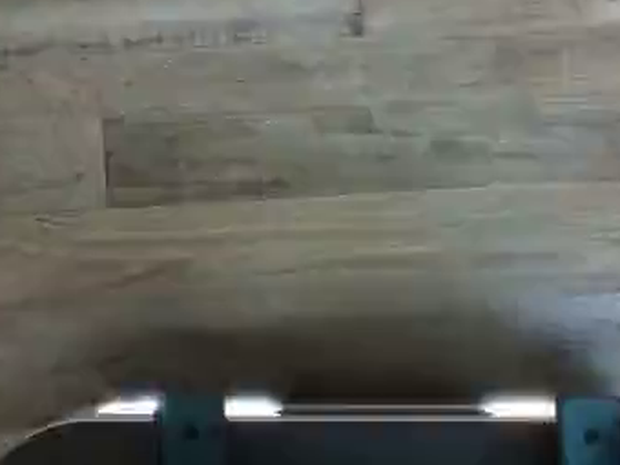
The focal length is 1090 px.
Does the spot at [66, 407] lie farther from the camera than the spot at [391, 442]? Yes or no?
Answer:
yes
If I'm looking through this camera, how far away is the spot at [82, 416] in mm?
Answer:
672 mm
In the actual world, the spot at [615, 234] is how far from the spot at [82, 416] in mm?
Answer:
528 mm
